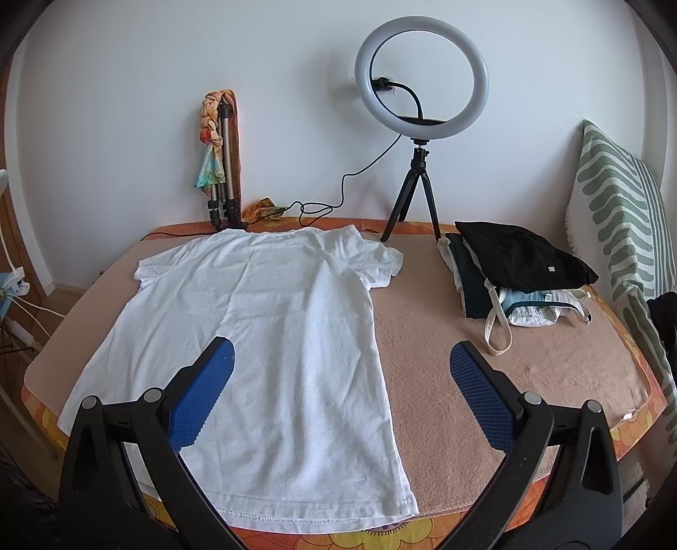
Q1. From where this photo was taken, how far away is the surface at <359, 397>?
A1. 0.232 metres

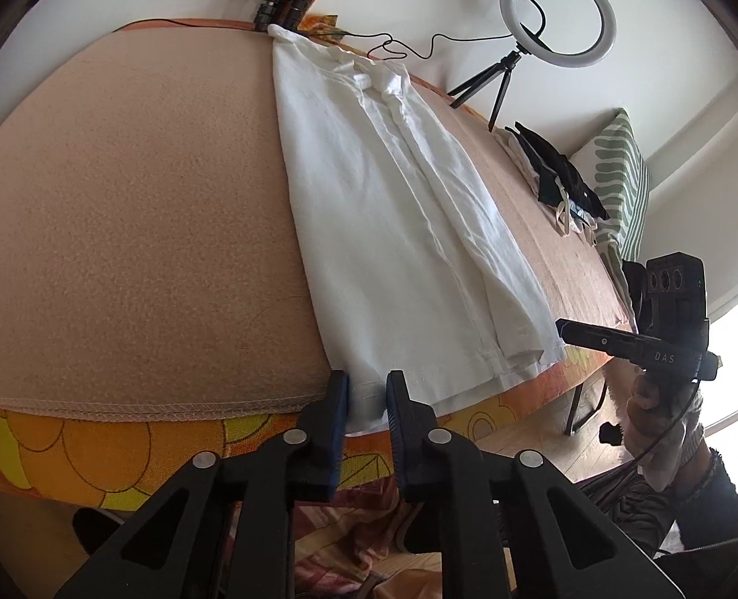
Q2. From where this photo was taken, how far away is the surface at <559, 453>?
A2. 0.793 metres

